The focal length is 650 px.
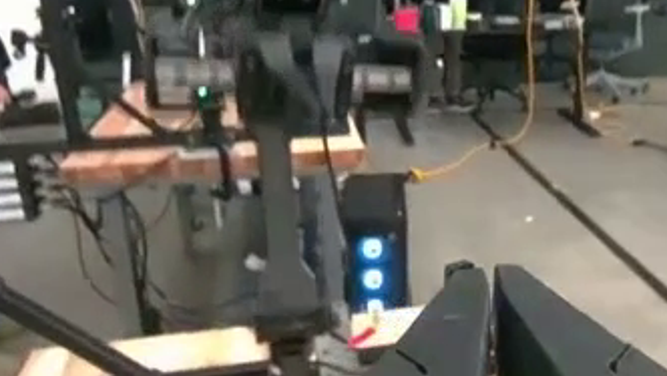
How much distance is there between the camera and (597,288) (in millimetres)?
2592

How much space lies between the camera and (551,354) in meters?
0.07

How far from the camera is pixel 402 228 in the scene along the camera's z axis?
2.27 m

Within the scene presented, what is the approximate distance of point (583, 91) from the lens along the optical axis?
5.02 m

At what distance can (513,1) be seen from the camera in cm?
450.3

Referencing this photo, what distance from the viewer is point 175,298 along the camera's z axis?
99.82 inches

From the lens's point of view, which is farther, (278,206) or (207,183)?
(207,183)

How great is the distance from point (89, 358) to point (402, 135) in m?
4.01

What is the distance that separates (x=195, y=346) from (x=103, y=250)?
1.05 meters

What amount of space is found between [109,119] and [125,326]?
60.9 centimetres

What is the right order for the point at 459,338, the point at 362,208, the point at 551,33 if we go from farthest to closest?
the point at 551,33 → the point at 362,208 → the point at 459,338

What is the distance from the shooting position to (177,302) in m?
2.52

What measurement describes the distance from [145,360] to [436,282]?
1.93m

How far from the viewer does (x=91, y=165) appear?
5.724ft

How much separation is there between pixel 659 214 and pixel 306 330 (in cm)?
298.5

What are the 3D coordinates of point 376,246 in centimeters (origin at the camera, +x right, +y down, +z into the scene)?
(15.4, 19.9, 225.7)

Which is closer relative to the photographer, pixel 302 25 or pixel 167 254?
pixel 302 25

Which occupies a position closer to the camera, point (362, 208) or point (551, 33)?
point (362, 208)

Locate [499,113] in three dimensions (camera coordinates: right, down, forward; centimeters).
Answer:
(130.2, -58.4, 502.1)

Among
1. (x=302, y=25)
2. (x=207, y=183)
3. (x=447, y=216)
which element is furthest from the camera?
(x=447, y=216)

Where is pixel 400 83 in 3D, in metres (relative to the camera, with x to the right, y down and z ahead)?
(0.049, -0.075, 0.470)

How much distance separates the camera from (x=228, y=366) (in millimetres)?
890

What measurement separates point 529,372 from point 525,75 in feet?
16.16
